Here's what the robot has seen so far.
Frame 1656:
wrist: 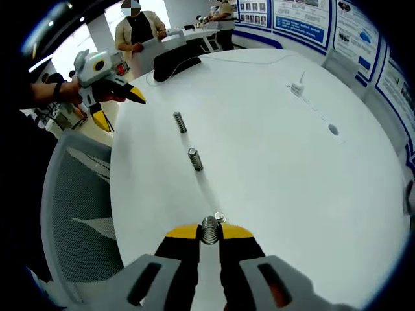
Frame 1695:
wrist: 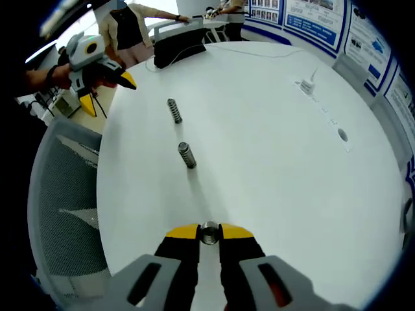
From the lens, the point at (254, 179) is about 20.1 cm away.
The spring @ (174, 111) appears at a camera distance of 23.0 cm.
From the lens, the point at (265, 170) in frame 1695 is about 20.5 cm away.
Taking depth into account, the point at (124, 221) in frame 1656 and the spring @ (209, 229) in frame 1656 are 21.1 cm apart.
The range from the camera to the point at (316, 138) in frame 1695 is 22.5 cm.
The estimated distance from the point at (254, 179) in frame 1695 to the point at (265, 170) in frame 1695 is 2.5 cm.
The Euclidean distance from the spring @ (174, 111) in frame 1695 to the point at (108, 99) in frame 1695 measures 251.3 cm.
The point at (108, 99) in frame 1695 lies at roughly 174.7 cm from the camera.
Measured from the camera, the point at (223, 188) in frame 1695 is 19.8 cm away.
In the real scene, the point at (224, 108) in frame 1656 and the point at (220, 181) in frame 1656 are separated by 19.3 cm, point to point.
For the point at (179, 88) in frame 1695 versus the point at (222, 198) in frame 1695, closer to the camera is the point at (222, 198) in frame 1695.
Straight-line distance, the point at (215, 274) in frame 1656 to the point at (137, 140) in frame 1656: 33.9 cm.
